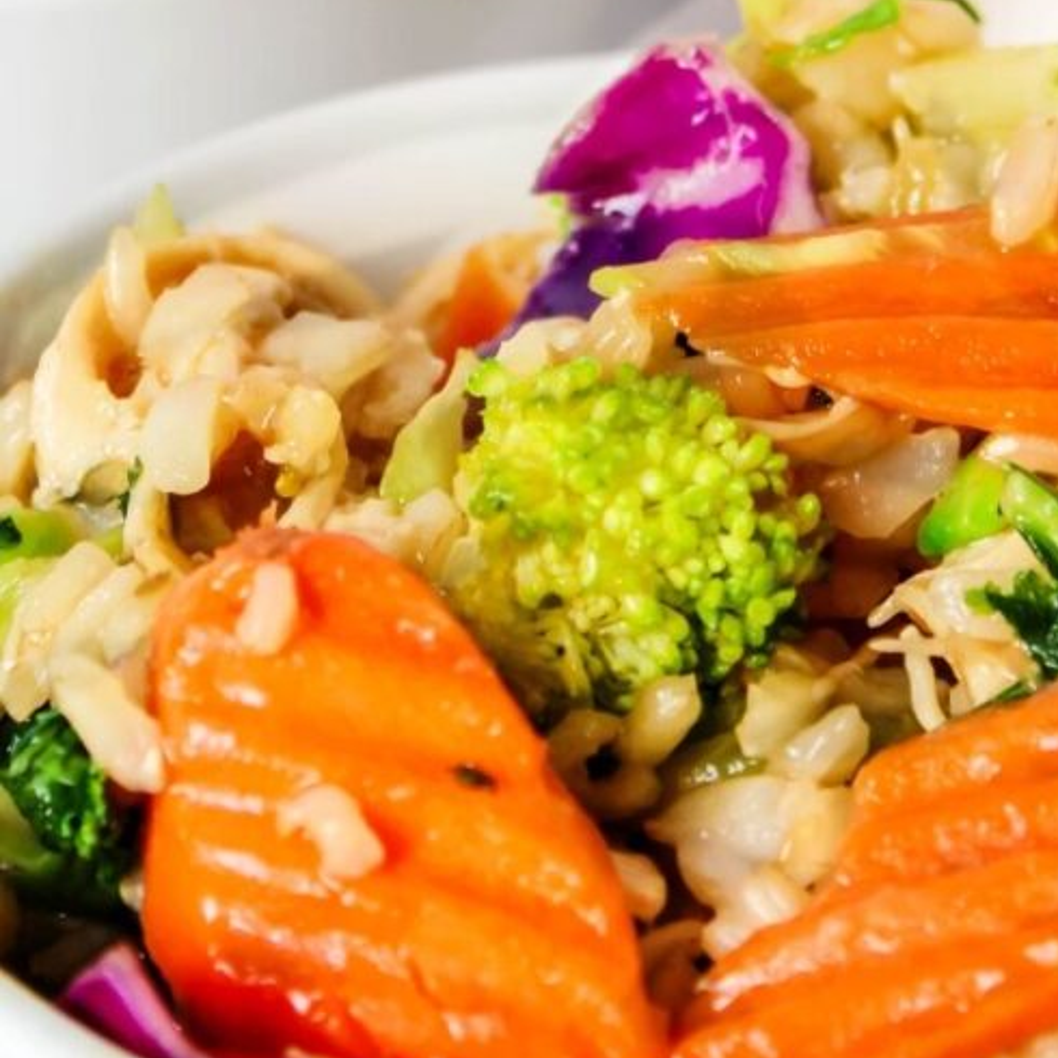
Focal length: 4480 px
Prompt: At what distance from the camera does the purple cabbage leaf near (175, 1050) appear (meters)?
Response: 0.284

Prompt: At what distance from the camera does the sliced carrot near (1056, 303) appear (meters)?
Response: 0.317

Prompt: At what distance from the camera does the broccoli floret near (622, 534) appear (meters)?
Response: 0.305

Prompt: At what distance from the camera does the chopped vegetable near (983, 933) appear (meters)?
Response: 0.283

